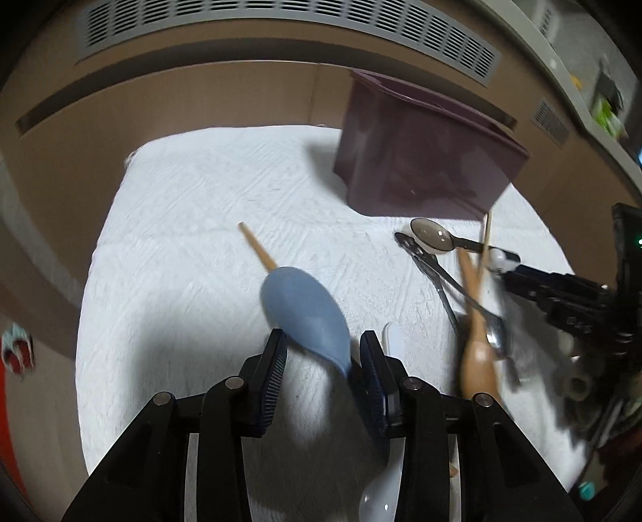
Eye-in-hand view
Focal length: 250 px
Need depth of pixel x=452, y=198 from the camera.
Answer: 19.9 centimetres, roughly.
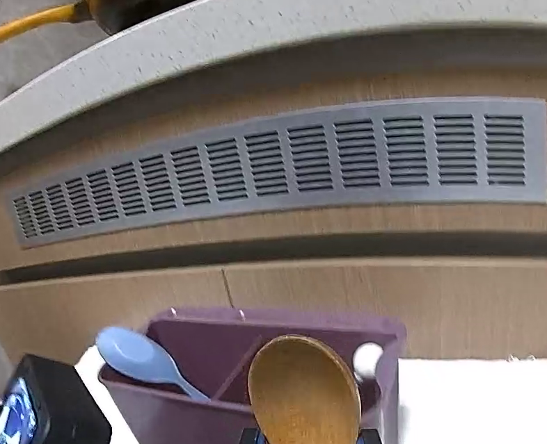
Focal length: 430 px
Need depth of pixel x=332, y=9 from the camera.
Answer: 26.9 centimetres, roughly.
